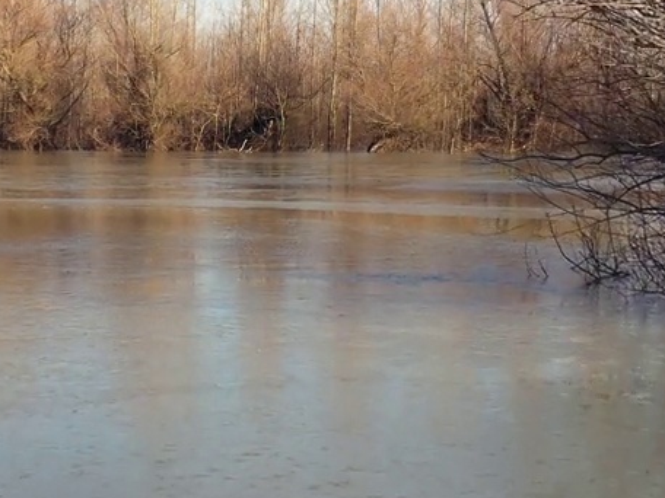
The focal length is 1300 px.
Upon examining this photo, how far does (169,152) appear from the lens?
41304mm

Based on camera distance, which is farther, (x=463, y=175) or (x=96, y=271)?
(x=463, y=175)

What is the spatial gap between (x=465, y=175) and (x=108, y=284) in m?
17.7

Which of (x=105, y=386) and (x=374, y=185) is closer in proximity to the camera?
(x=105, y=386)

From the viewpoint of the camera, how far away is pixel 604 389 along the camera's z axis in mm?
6504

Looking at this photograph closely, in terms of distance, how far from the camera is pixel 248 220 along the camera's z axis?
15.3 m

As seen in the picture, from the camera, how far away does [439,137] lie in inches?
1616

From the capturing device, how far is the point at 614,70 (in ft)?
30.1

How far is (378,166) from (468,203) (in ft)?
39.0

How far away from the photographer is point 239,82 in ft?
145

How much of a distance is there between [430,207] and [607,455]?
12.5 metres

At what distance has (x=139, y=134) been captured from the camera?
42770mm

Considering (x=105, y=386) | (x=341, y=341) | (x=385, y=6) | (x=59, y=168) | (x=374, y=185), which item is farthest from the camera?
(x=385, y=6)

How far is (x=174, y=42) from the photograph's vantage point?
4348 cm

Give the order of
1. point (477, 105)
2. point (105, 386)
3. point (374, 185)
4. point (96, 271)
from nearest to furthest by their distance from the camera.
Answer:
point (105, 386) → point (96, 271) → point (374, 185) → point (477, 105)

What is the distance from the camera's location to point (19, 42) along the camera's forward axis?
43.0 metres

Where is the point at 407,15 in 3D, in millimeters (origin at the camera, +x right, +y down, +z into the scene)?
(2471, -7827, 43925)

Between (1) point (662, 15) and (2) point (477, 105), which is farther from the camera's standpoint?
(2) point (477, 105)

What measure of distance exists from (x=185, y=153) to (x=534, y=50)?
2375cm

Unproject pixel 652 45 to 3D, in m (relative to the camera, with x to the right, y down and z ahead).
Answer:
(1.91, -1.24, 8.19)

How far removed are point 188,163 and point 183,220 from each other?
17.8 meters

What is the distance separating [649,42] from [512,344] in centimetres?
215

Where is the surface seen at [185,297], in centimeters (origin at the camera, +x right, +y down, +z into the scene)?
(-101, 34, 894)
